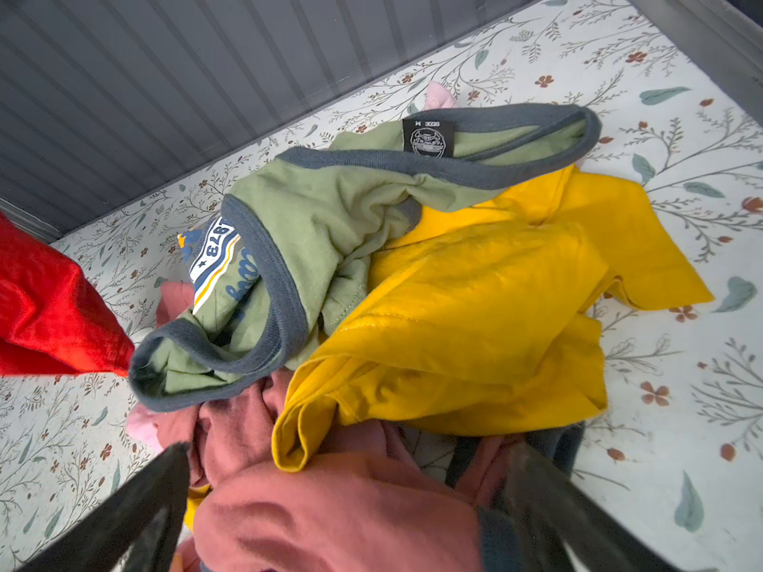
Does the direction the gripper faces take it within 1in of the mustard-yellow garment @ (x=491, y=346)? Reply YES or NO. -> NO
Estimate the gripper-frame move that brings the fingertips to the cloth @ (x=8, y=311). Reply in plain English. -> In the tool frame, the offset from the fingertips to the cloth @ (x=8, y=311) is 10.2in to the left, 1.7in down and 5.9in forward.
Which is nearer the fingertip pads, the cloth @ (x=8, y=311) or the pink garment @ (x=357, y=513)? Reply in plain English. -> Comparing distances from the fingertips to the cloth @ (x=8, y=311) and to the pink garment @ (x=357, y=513), the shorter one belongs to the pink garment.
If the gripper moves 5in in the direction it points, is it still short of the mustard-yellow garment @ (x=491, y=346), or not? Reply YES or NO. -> NO
